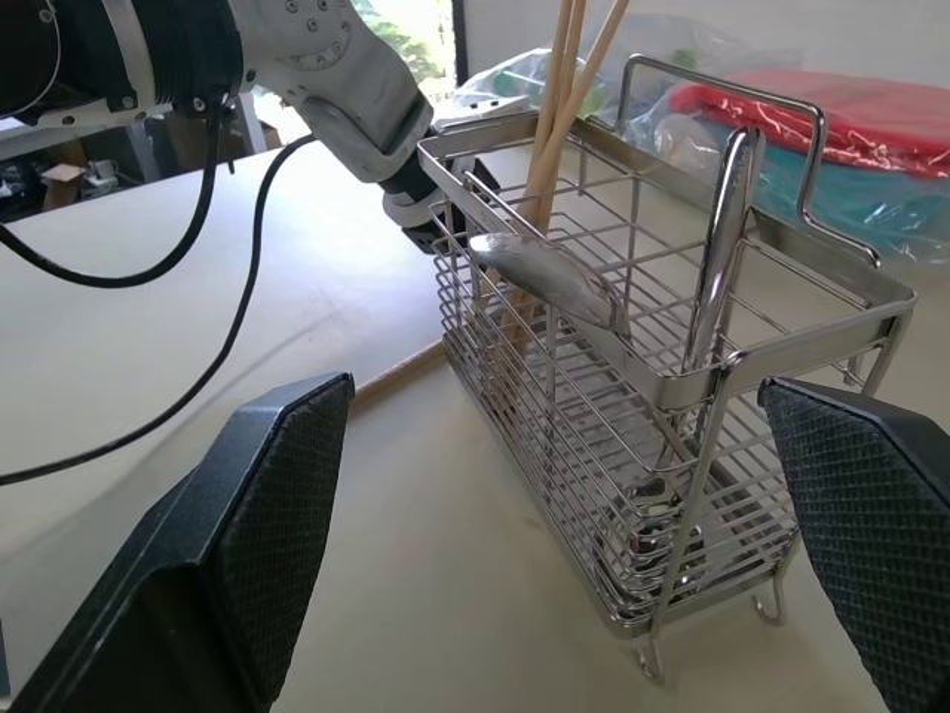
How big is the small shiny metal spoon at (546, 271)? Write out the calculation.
True span ≈ 4.8 cm
Edges: (479, 235), (626, 314)
Apparent span = √((626 − 479)² + (314 − 235)²) = 167 px
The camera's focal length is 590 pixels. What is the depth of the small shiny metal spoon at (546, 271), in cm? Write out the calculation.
Distance from the camera = focal length × true span ÷ apparent span = 590 × 4.8 ÷ 167 = 17.0 cm
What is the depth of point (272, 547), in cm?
6.8
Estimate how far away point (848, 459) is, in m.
0.077
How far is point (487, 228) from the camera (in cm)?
23.1
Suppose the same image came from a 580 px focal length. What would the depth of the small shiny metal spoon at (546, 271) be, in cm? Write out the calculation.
Distance from the camera = focal length × true span ÷ apparent span = 580 × 4.8 ÷ 167 = 16.7 cm
